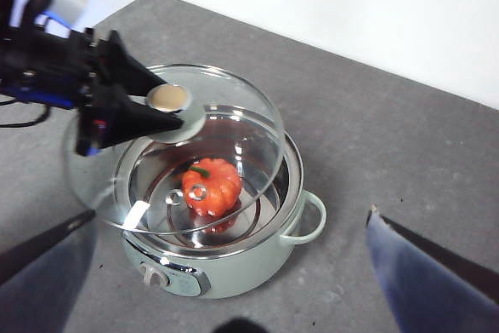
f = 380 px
Looking down the gripper's axis, the fingertips are behind the pumpkin @ <211, 186> by 0.327 meters.
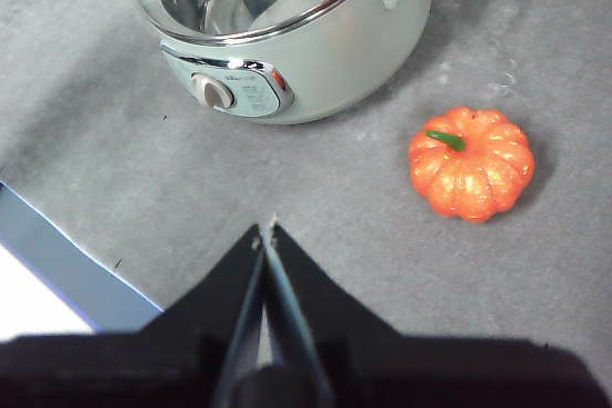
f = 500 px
Looking down the gripper's axis, the fingertips are behind the pumpkin @ <473, 161> by 0.196 meters.
